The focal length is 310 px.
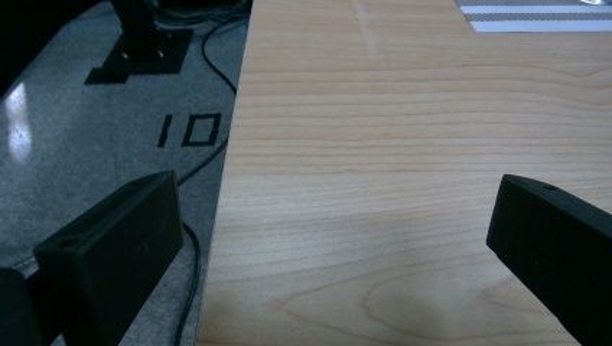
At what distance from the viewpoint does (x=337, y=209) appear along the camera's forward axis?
5.23 inches

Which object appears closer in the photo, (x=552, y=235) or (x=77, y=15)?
(x=552, y=235)

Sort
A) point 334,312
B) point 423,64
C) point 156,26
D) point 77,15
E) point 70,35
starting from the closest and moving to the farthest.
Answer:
point 334,312, point 423,64, point 156,26, point 70,35, point 77,15

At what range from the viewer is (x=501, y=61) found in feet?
0.637

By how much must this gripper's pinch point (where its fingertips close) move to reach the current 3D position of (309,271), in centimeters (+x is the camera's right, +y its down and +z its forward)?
(-0.8, 2.9, 0.4)

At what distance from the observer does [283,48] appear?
20.6cm

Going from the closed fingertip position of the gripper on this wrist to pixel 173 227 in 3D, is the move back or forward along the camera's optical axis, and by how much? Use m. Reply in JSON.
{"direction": "back", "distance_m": 0.026}

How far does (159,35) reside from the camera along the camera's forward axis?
1297mm

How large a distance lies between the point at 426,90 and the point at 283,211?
0.111 metres

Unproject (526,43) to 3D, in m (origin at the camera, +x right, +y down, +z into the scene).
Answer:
(0.145, -0.086, 0.205)

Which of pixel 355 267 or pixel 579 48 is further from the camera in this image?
pixel 579 48

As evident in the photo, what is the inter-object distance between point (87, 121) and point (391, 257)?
1.262 meters

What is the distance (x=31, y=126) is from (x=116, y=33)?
0.590 m

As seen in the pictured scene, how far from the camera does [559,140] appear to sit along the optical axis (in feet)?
0.506

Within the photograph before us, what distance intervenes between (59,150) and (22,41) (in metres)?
0.642

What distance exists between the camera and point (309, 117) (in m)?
0.166

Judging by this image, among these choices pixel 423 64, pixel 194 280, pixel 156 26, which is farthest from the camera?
pixel 156 26

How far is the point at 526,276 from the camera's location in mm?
78

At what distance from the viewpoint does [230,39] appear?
136.8 centimetres

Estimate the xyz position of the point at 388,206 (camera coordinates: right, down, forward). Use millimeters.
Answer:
(35, 14, 134)

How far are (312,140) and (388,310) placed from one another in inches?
3.31

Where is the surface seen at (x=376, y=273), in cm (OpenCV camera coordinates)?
(2.6, 3.7, 11.7)

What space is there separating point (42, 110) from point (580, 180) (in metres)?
1.473

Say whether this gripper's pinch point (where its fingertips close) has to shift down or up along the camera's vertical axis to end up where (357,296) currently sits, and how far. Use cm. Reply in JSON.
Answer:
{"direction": "down", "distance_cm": 3.7}

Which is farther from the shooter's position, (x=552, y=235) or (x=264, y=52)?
(x=264, y=52)

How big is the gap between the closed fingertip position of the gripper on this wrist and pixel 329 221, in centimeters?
2.1

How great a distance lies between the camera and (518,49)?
0.659 ft
